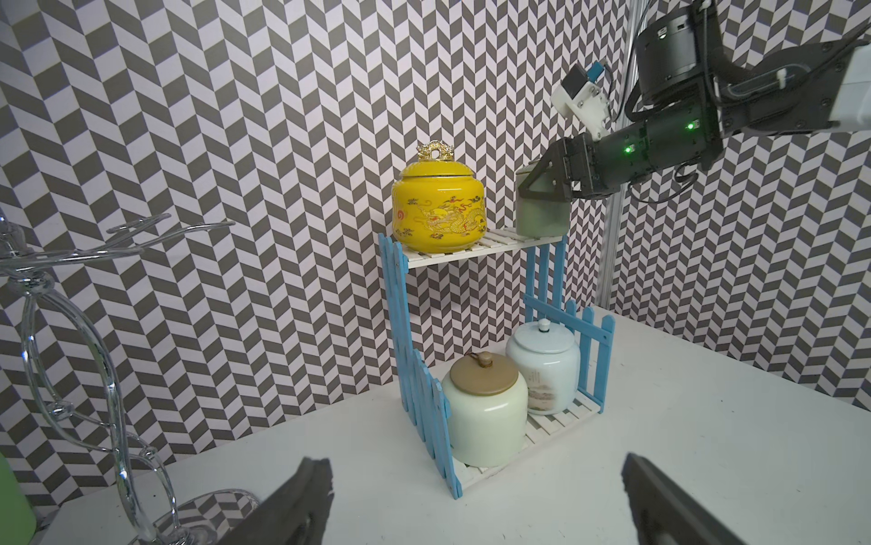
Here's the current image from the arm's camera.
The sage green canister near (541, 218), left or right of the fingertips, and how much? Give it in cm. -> right: 11.9cm
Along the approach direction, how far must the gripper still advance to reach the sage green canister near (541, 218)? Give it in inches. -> 15.2in
